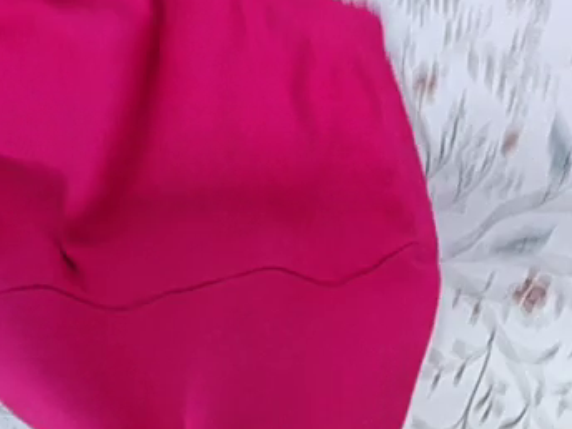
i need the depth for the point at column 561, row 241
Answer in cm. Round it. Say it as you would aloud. Twenty-four centimetres
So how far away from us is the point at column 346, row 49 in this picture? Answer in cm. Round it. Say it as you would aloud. Twenty-seven centimetres
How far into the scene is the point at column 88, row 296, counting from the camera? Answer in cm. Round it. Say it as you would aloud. Twenty-six centimetres
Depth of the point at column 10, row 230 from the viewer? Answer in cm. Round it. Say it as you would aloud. Twenty-seven centimetres
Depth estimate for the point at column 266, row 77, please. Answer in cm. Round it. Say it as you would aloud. Twenty-seven centimetres
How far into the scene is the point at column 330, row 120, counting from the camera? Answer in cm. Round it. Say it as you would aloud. Twenty-six centimetres
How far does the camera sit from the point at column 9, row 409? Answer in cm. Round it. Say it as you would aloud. Twenty-six centimetres
